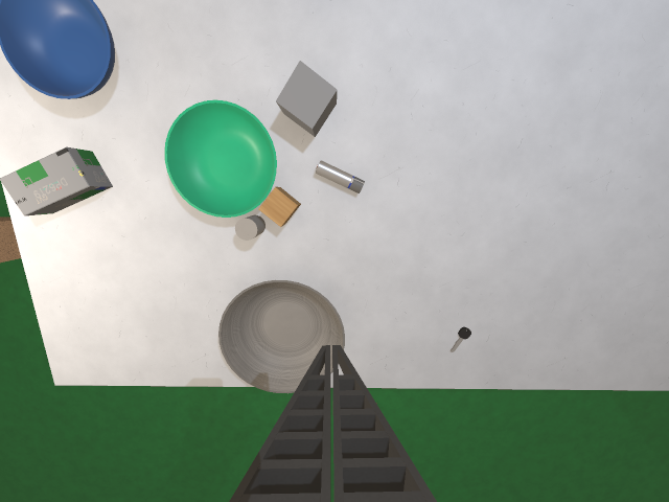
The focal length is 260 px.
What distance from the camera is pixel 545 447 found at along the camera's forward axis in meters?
1.60

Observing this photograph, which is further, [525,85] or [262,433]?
[262,433]

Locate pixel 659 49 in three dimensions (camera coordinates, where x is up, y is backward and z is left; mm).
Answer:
(252, -328, -407)

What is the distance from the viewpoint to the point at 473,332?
1.364 feet

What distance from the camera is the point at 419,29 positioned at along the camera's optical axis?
12.68 inches

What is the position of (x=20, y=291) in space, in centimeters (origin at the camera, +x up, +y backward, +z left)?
(-20.8, -135.6, 162.7)

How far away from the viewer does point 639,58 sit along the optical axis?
33.0 cm

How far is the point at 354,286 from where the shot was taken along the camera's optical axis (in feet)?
1.30

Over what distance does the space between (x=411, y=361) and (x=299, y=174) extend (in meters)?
0.34

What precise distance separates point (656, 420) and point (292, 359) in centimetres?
245.3

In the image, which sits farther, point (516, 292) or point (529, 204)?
point (516, 292)

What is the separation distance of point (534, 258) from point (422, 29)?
1.139 feet

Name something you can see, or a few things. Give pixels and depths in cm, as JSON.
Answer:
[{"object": "box", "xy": [56, 181], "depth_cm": 32.4}, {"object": "battery", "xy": [340, 177], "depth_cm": 34.3}, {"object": "cube", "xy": [307, 98], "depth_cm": 29.4}, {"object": "cylinder", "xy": [250, 227], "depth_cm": 33.4}, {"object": "key", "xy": [462, 335], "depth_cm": 41.3}, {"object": "bowl", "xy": [278, 334], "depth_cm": 41.0}]

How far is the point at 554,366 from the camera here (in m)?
0.43

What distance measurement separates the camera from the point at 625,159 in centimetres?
35.8

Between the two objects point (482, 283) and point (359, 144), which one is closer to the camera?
point (359, 144)

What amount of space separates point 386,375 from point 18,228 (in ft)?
1.94

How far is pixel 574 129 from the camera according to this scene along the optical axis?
13.73 inches
